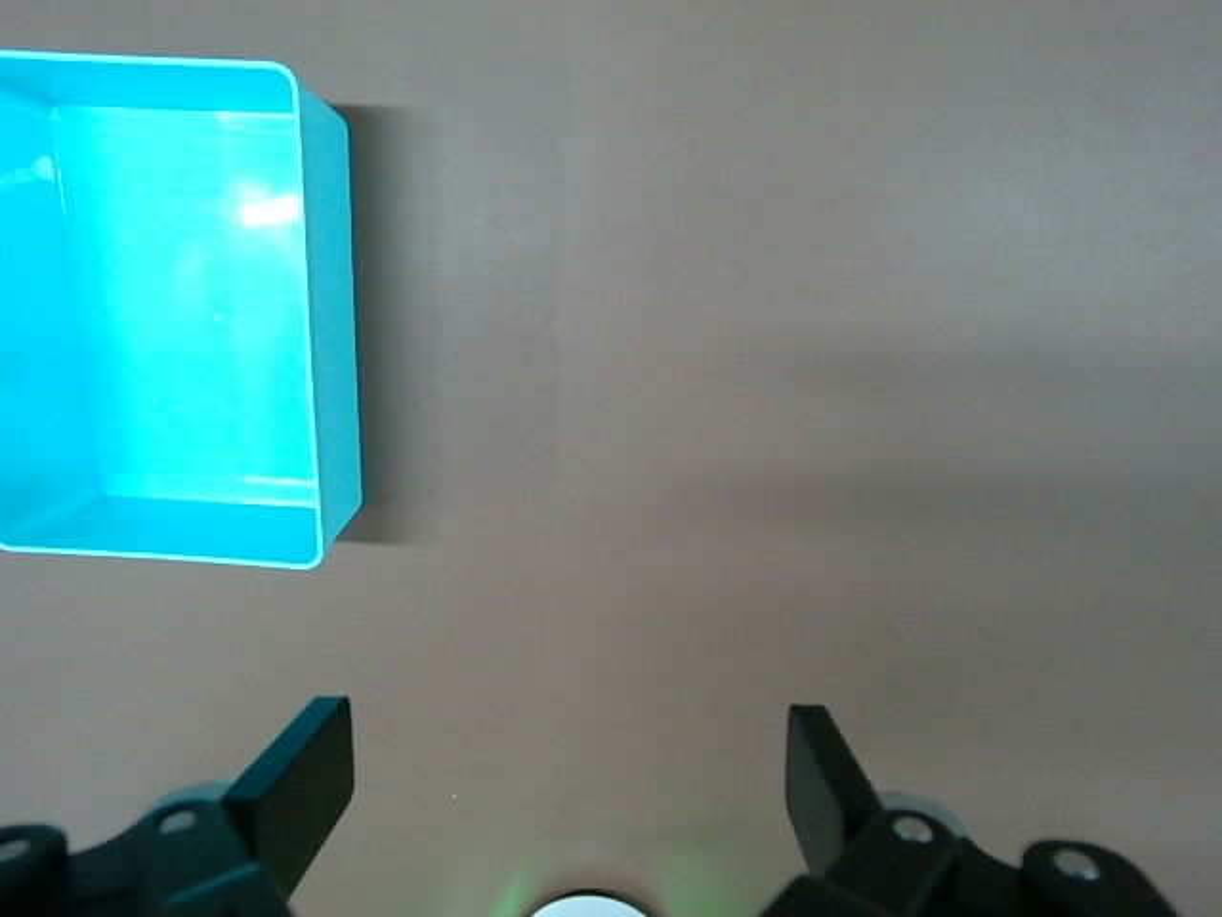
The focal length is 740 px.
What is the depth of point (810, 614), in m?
0.615
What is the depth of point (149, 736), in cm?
66.8
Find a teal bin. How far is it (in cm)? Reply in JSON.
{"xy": [180, 335], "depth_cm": 57.8}
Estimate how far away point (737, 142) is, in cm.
52.8
